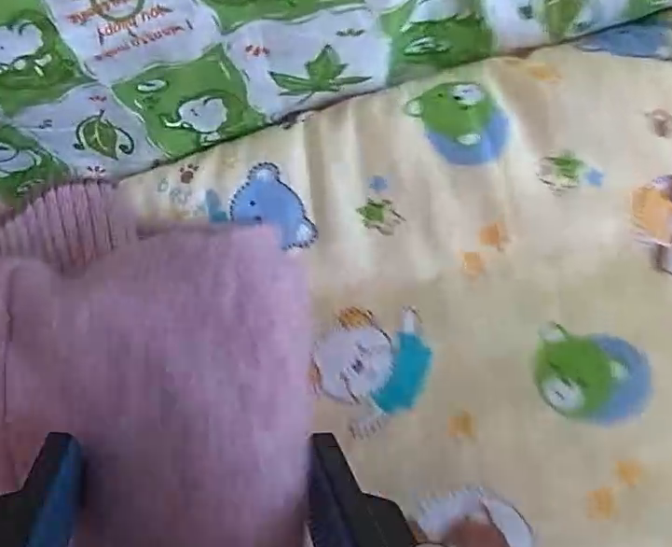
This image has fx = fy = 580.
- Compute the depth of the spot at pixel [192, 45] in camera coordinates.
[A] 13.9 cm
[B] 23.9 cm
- [A]
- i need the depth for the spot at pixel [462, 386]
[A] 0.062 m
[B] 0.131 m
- [B]
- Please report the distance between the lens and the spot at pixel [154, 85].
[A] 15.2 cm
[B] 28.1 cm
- [A]
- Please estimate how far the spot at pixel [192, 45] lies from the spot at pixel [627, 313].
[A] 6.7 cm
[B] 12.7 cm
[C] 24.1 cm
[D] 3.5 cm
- [B]
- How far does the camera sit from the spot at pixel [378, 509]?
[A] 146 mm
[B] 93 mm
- [B]
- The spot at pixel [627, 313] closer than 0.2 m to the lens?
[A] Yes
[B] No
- [A]
